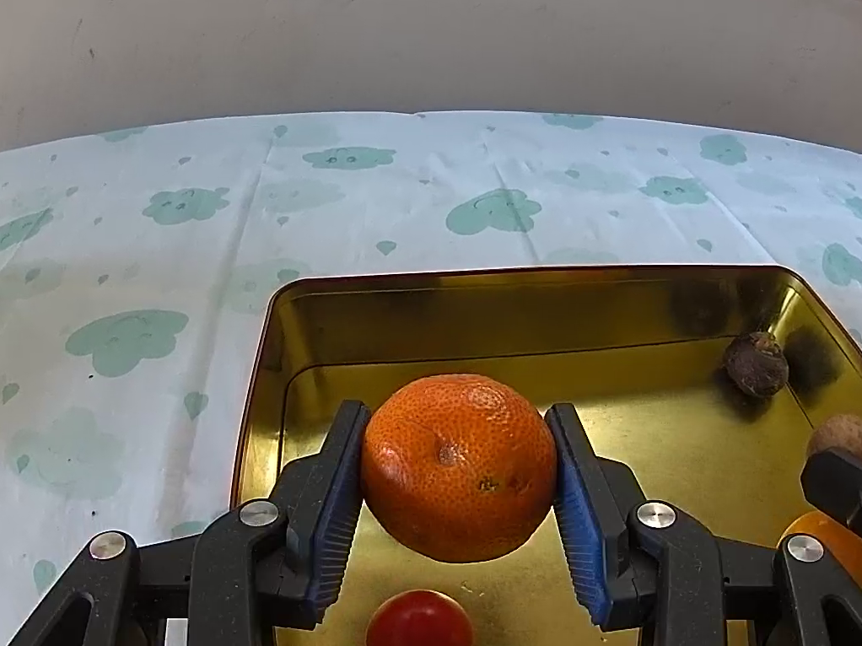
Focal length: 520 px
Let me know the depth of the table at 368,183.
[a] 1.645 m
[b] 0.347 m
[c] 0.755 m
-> [b]
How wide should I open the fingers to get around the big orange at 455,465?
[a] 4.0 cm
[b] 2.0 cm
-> [a]
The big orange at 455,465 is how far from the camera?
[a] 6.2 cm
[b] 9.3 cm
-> [b]
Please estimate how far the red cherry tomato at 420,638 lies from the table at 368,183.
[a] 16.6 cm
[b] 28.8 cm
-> [b]
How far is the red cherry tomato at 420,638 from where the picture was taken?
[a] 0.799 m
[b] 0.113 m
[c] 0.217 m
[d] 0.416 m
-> [b]
